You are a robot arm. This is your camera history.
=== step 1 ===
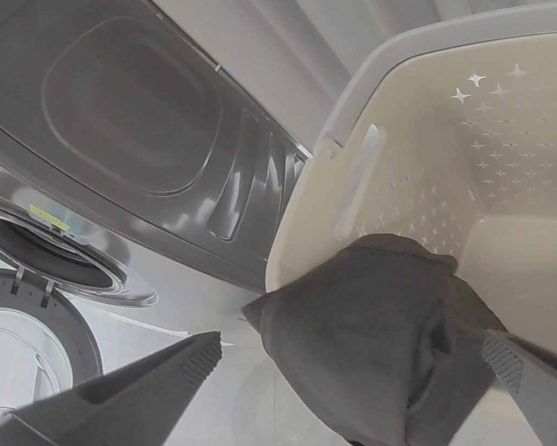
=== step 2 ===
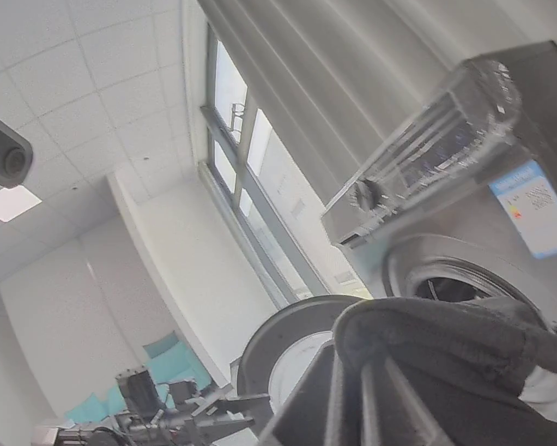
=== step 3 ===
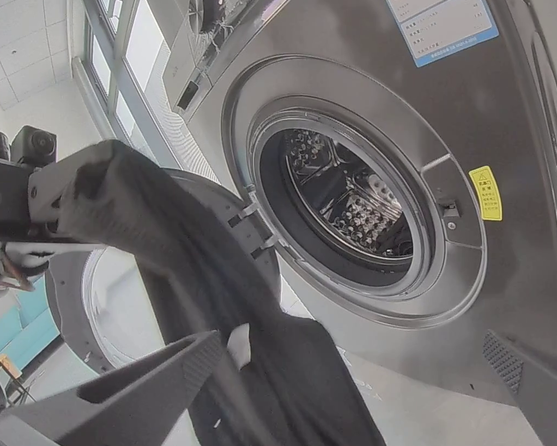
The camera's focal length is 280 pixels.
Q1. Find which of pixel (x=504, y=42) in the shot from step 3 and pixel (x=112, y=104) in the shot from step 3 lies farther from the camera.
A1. Between pixel (x=504, y=42) in the shot from step 3 and pixel (x=112, y=104) in the shot from step 3, the more distant from the lens is pixel (x=112, y=104) in the shot from step 3.

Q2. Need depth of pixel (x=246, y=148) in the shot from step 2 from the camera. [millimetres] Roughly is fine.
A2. Relative to the camera, pixel (x=246, y=148) in the shot from step 2 sits at a depth of 2831 mm.

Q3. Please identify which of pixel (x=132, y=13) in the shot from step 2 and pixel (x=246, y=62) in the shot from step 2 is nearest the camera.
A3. Comparing pixel (x=132, y=13) in the shot from step 2 and pixel (x=246, y=62) in the shot from step 2, the smaller distance from the camera belongs to pixel (x=246, y=62) in the shot from step 2.

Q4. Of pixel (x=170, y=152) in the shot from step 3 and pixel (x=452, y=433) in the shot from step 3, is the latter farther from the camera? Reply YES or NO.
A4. NO

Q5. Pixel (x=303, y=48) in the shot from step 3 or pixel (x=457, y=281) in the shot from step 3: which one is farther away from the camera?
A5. Of pixel (x=303, y=48) in the shot from step 3 and pixel (x=457, y=281) in the shot from step 3, the one farther from the camera is pixel (x=457, y=281) in the shot from step 3.

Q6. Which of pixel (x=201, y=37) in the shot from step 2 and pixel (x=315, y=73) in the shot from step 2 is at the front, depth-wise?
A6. Of pixel (x=315, y=73) in the shot from step 2 and pixel (x=201, y=37) in the shot from step 2, the one nearer the lens is pixel (x=315, y=73) in the shot from step 2.

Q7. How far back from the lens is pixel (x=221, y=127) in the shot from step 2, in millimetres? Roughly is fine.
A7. The range from the camera to pixel (x=221, y=127) in the shot from step 2 is 3168 mm.

